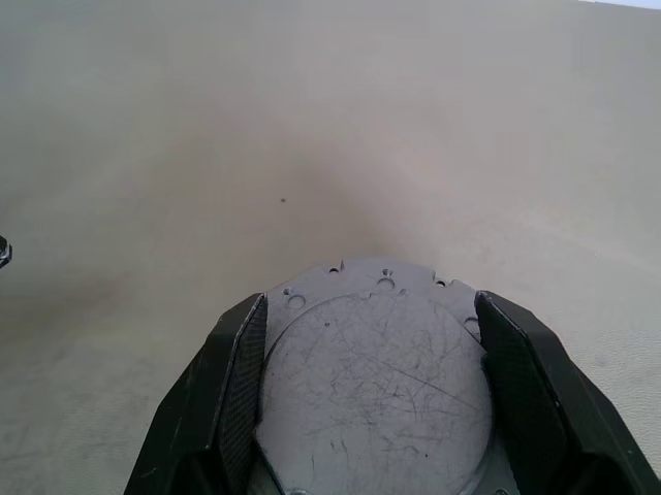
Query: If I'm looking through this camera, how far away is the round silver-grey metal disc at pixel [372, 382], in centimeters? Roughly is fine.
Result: 9
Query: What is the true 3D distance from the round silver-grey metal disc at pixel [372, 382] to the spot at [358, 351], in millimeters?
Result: 8
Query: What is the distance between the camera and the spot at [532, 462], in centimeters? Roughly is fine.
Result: 7
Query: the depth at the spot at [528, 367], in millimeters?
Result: 74
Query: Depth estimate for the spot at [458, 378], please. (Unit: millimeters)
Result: 88
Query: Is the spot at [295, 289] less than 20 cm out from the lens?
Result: Yes
